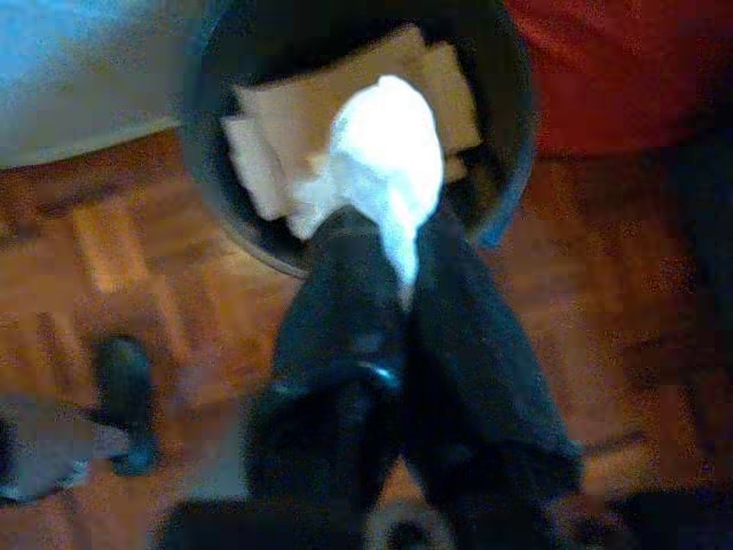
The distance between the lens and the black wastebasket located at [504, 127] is 38.0 centimetres.
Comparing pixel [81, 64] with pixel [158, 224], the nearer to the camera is pixel [81, 64].
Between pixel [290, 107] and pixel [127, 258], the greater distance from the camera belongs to pixel [127, 258].
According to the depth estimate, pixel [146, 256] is 62.5 centimetres from the camera.
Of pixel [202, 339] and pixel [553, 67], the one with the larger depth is pixel [202, 339].
